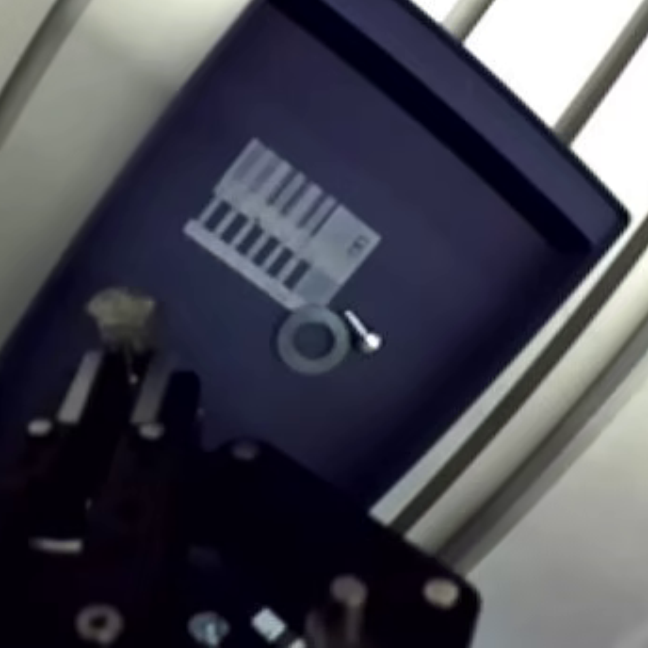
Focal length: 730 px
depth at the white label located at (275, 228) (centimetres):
21.9
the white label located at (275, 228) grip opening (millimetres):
50
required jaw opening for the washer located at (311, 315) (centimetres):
2.3
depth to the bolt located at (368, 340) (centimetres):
22.7
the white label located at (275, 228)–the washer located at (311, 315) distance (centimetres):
3.0
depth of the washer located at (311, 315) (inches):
8.9
